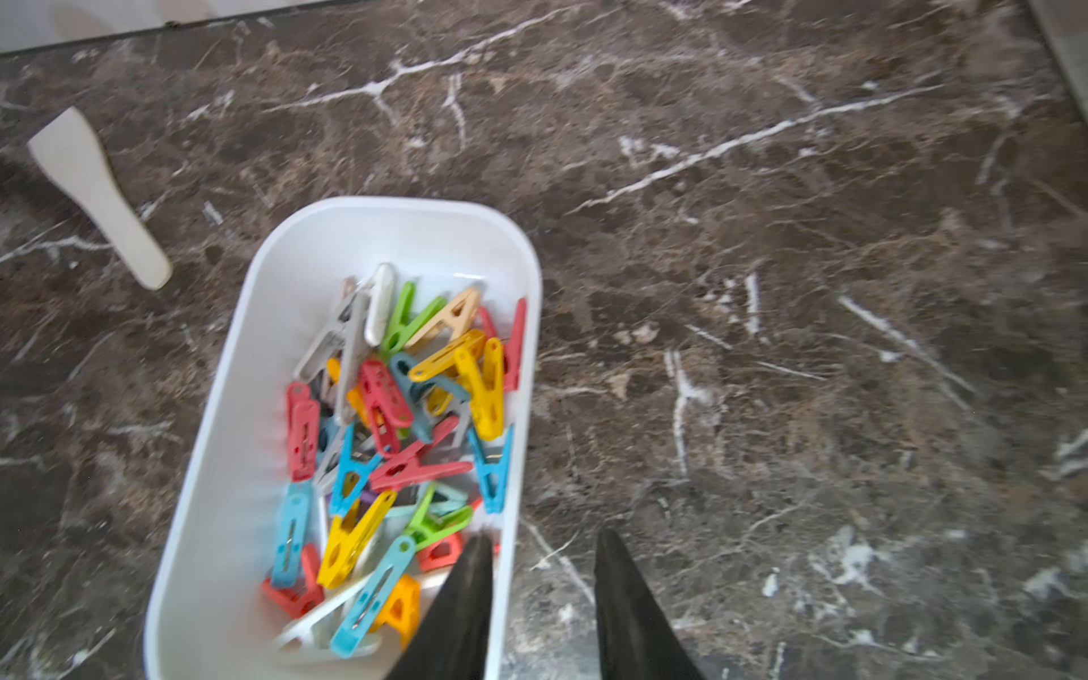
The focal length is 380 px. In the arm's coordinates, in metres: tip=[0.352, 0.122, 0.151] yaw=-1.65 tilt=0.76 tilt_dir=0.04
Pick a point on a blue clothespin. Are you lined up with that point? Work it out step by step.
Blue clothespin: pixel (300, 492)
Going straight down, the gripper lands at: (568, 500)
Gap right in the image ≈ -0.165 m
Gap up in the image ≈ 0.002 m
Image right, in the arm's axes = (cos(yaw), sin(yaw)) = (cos(-1.65), sin(-1.65)) = (-0.079, -0.997)
Image up, in the arm's axes = (-sin(yaw), cos(yaw)) = (0.997, -0.079)
Move = gap right × image right + gap up × image up = -0.165 × (-0.079, -0.997) + 0.002 × (0.997, -0.079) = (0.015, 0.164) m
New position = tip + move = (0.352, 0.122) + (0.015, 0.164) = (0.367, 0.286) m
Distance to move = √(0.015² + 0.164²) = 0.165 m
Lined up (within 0.02 m)? 0.165 ≥ 0.02, so no
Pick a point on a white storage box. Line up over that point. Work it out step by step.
White storage box: pixel (447, 244)
Going straight down, the gripper lands at: (568, 500)
Gap right in the image ≈ -0.071 m
Gap up in the image ≈ 0.140 m
Image right, in the arm's axes = (cos(yaw), sin(yaw)) = (cos(-1.65), sin(-1.65)) = (-0.079, -0.997)
Image up, in the arm's axes = (-sin(yaw), cos(yaw)) = (0.997, -0.079)
Move = gap right × image right + gap up × image up = -0.071 × (-0.079, -0.997) + 0.140 × (0.997, -0.079) = (0.145, 0.060) m
New position = tip + move = (0.352, 0.122) + (0.145, 0.060) = (0.497, 0.182) m
Distance to move = √(0.145² + 0.060²) = 0.157 m
Lined up already (within 0.02 m)? 0.157 ≥ 0.02, so no
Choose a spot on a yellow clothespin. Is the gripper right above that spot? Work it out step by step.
Yellow clothespin: pixel (485, 386)
Going straight down, the gripper lands at: (568, 500)
Gap right in the image ≈ -0.049 m
Gap up in the image ≈ 0.061 m
Image right, in the arm's axes = (cos(yaw), sin(yaw)) = (cos(-1.65), sin(-1.65)) = (-0.079, -0.997)
Image up, in the arm's axes = (-sin(yaw), cos(yaw)) = (0.997, -0.079)
Move = gap right × image right + gap up × image up = -0.049 × (-0.079, -0.997) + 0.061 × (0.997, -0.079) = (0.065, 0.044) m
New position = tip + move = (0.352, 0.122) + (0.065, 0.044) = (0.417, 0.166) m
Distance to move = √(0.065² + 0.044²) = 0.078 m
Lined up (within 0.02 m)? 0.078 ≥ 0.02, so no
